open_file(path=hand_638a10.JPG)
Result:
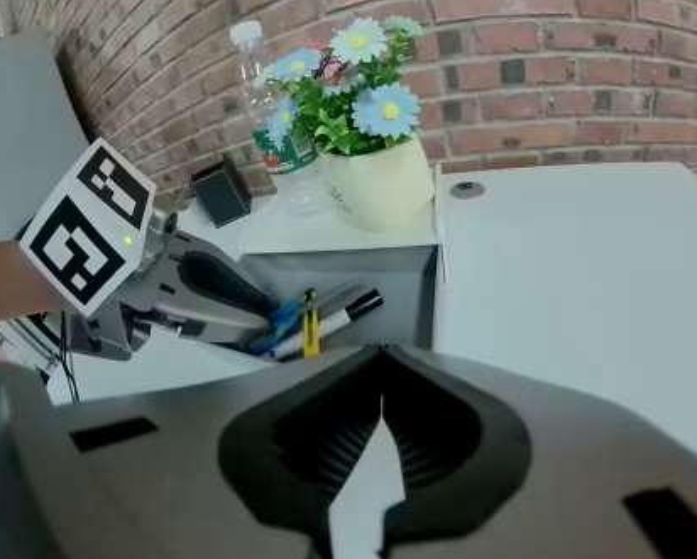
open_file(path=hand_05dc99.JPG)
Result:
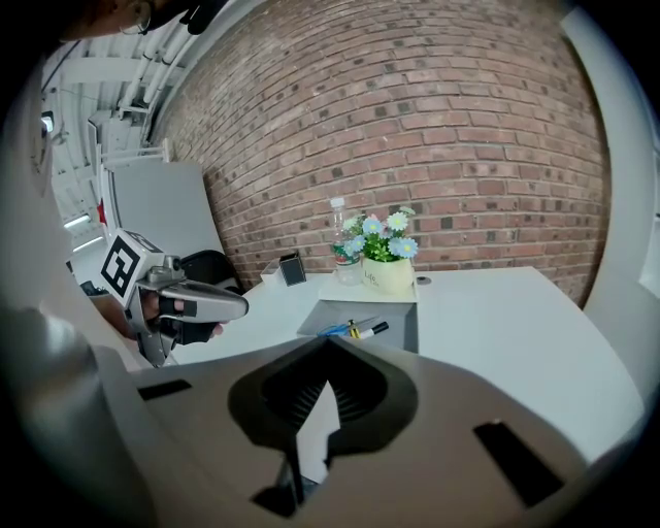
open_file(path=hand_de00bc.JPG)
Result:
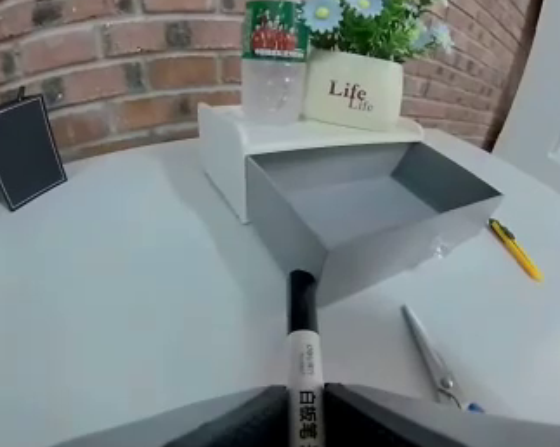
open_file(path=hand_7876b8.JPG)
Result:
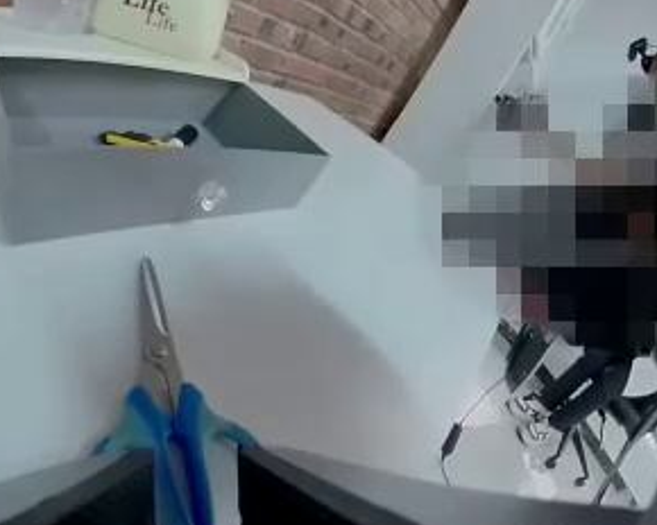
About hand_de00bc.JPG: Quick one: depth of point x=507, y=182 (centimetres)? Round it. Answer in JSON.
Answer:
{"answer_cm": 43}
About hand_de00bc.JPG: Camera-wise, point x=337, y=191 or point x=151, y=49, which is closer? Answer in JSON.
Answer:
{"answer": "point x=337, y=191"}
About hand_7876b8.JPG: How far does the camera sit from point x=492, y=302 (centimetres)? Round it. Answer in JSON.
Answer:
{"answer_cm": 44}
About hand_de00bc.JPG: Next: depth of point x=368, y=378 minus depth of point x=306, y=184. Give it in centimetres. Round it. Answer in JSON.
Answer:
{"answer_cm": -15}
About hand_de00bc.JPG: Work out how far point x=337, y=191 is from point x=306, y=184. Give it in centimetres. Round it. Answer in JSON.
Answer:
{"answer_cm": 4}
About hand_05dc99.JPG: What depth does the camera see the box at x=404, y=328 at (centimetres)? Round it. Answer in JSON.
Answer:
{"answer_cm": 31}
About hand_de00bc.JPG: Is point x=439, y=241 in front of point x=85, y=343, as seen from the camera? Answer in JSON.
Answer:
{"answer": false}
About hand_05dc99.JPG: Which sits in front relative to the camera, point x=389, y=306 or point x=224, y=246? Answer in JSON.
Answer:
{"answer": "point x=389, y=306"}
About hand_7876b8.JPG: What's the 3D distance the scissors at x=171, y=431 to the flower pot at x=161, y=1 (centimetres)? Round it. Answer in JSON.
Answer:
{"answer_cm": 31}
